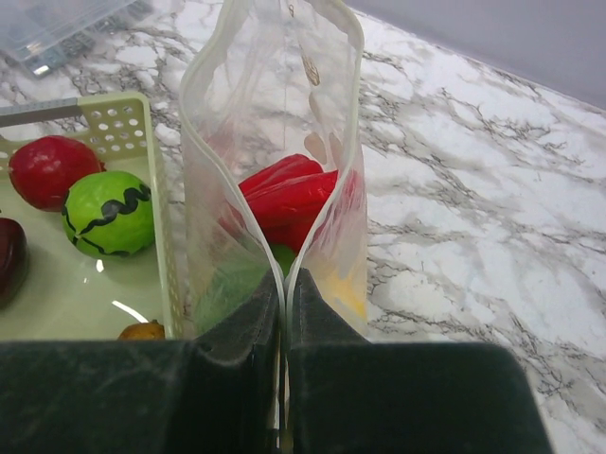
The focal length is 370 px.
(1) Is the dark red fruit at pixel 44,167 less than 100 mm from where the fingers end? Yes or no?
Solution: No
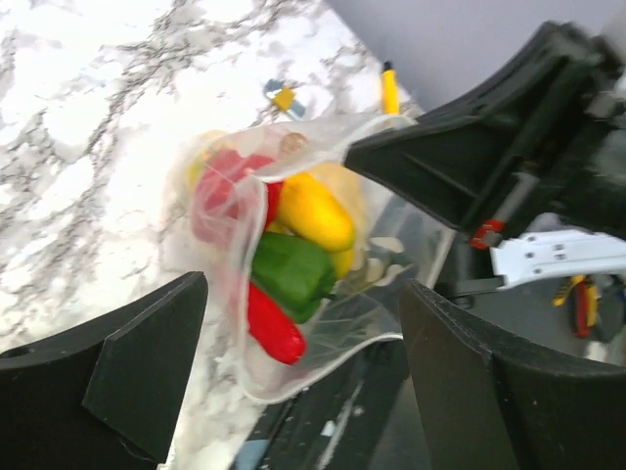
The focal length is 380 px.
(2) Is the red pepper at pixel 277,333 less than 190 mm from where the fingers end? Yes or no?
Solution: Yes
